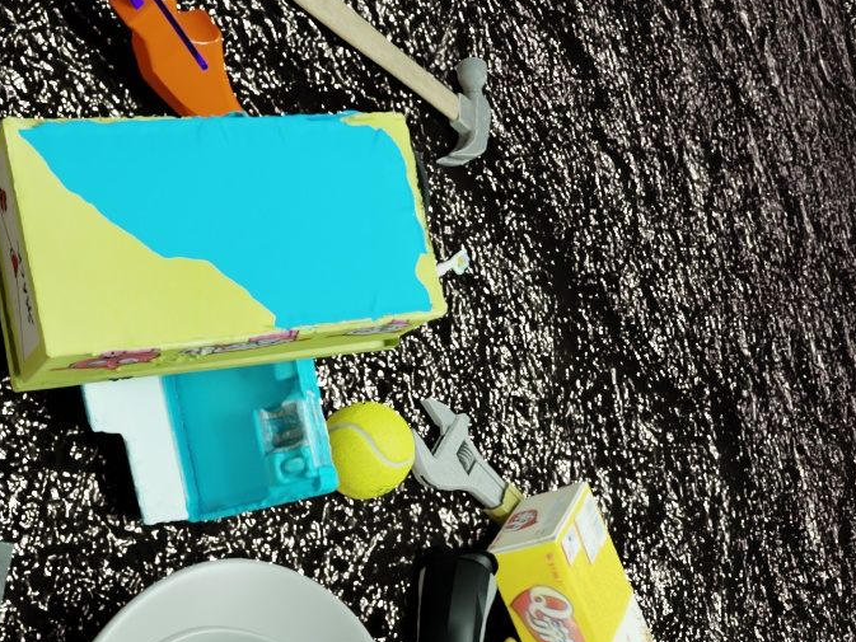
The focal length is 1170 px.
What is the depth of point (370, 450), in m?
0.754
